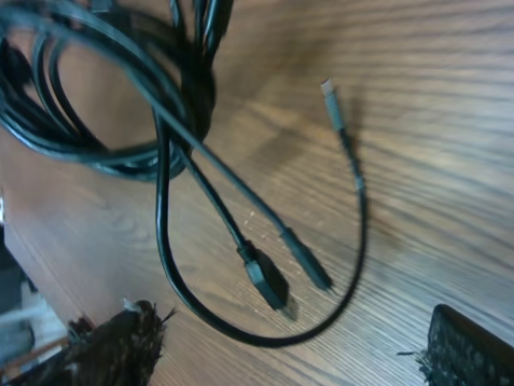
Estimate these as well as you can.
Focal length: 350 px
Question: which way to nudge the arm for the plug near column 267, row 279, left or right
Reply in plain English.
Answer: To line up with the plug near column 267, row 279, the gripper must shift left.

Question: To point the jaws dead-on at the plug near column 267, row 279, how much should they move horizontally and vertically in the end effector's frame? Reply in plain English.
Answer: Aligning the claw with the plug near column 267, row 279 in the tool frame takes 16mm to the left and 38mm down.

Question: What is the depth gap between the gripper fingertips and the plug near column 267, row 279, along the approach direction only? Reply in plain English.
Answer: The along-axis distance from the fingertips to the plug near column 267, row 279 works out to 65mm.

